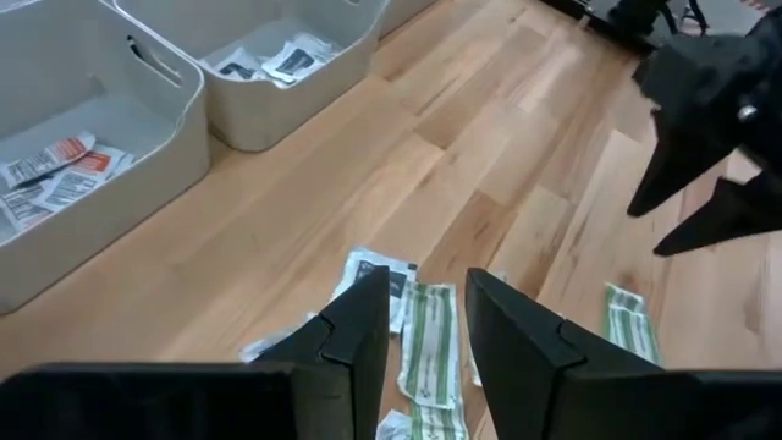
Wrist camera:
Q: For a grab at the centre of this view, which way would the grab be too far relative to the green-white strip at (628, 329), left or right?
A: left
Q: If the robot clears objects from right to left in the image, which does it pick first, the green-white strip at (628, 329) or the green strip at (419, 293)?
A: the green-white strip
